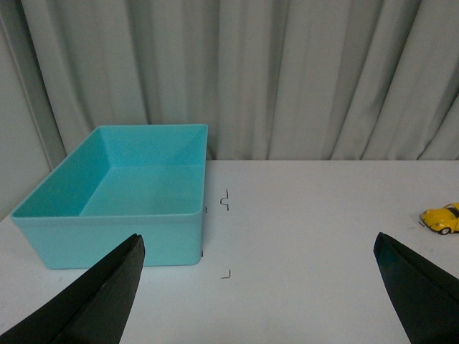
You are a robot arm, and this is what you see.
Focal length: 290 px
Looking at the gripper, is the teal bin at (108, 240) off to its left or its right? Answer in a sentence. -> To bring the tool in line with the teal bin at (108, 240), nudge it left.
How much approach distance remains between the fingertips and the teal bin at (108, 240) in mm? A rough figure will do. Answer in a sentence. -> Projected onto the approach axis, the distance from the fingertips to the teal bin at (108, 240) comes to 210mm.
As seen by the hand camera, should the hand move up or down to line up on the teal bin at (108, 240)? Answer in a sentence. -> Aiming the end effector at the teal bin at (108, 240) requires, in the camera image, a move down.
